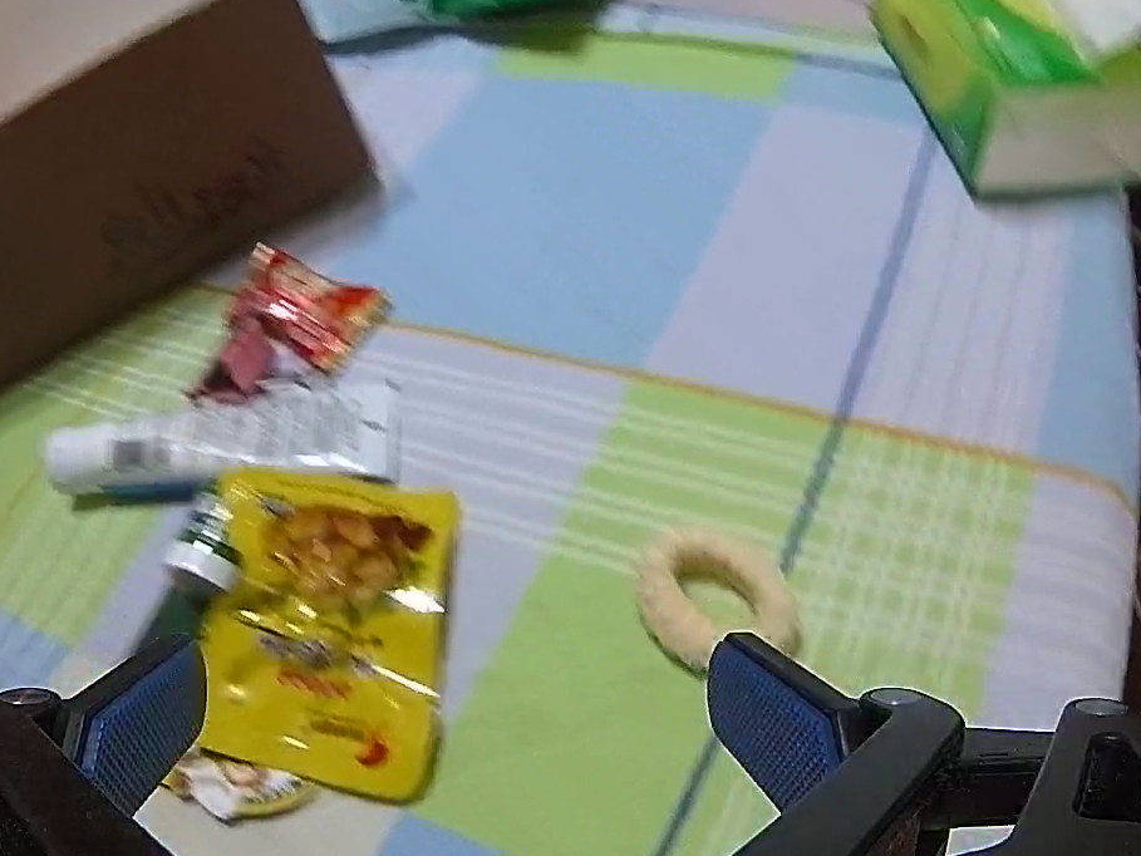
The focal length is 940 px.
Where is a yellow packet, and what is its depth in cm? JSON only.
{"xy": [321, 648], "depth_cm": 28.4}
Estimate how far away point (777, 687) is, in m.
0.110
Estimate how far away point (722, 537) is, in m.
0.275
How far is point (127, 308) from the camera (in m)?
0.420
